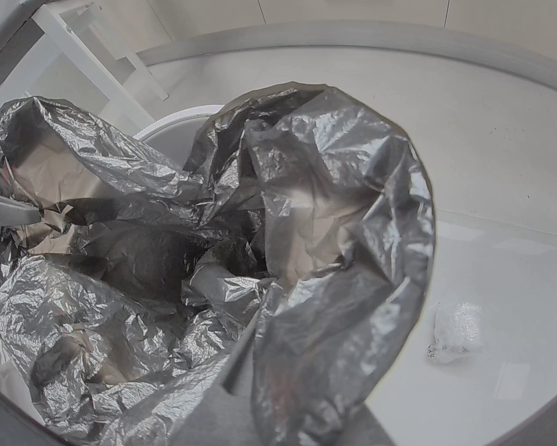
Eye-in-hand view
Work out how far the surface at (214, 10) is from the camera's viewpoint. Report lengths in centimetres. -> 45.8
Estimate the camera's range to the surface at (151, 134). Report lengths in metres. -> 0.197
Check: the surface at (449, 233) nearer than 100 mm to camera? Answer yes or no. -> No.
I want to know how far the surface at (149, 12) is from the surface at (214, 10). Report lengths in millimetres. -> 261
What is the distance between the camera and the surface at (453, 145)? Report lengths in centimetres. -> 35.6
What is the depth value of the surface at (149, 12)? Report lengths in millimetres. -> 480
